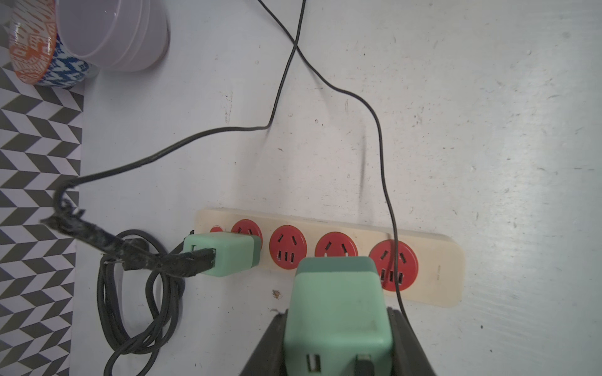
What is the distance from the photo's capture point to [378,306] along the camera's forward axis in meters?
0.079

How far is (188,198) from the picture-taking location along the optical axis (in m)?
0.264

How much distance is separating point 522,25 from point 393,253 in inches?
7.21

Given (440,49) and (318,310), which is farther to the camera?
(440,49)

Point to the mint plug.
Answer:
[337,309]

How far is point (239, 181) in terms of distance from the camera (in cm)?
23.7

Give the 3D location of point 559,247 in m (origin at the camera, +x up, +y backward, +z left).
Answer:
(-0.032, -0.150, -0.174)

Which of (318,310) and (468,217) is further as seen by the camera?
(468,217)

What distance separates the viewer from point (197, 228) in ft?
0.733

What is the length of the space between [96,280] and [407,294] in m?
0.464

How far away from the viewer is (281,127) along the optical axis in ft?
0.717

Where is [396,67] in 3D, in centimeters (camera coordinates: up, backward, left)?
(10.6, -18.2, -7.0)

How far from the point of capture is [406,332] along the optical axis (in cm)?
7.2

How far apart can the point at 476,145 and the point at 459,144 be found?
1.1 centimetres

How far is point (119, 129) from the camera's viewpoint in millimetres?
310

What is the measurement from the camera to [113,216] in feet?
1.040

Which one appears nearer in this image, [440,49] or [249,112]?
[440,49]

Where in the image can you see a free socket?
(287, 247)

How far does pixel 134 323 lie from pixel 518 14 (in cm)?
53.2
